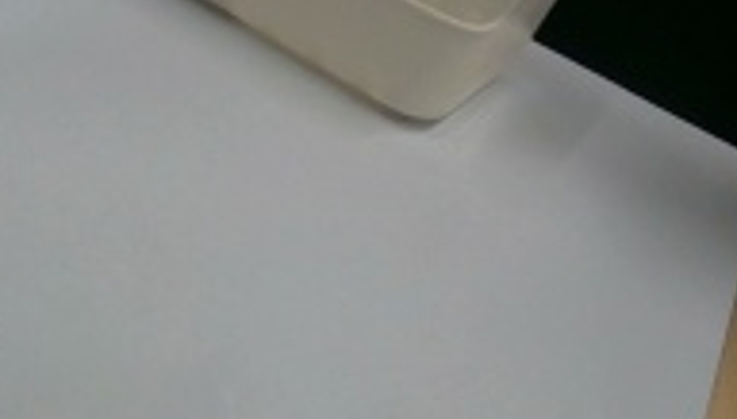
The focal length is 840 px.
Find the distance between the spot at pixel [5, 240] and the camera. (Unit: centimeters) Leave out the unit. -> 22.3
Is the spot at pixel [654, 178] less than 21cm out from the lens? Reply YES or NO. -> NO.
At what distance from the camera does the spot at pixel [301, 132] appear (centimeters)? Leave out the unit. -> 33.4
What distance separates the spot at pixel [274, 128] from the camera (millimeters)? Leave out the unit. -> 328
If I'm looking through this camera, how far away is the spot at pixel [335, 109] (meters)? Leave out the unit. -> 0.361
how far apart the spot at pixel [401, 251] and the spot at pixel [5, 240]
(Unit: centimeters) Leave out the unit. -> 13.1
